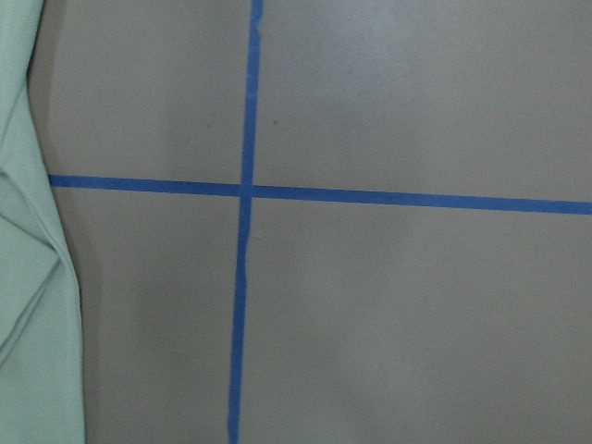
Input: Checking: how far is the surface at (55, 183) from my camera right now?
Output: 0.357 m
Input: From this vantage point, how far off is the surface at (450, 426)?
Output: 0.346 m
Input: What's the range from the camera to the surface at (241, 359)?
Output: 0.351 m
Input: what is distance of the surface at (432, 262) to the camera
Output: 0.347 m
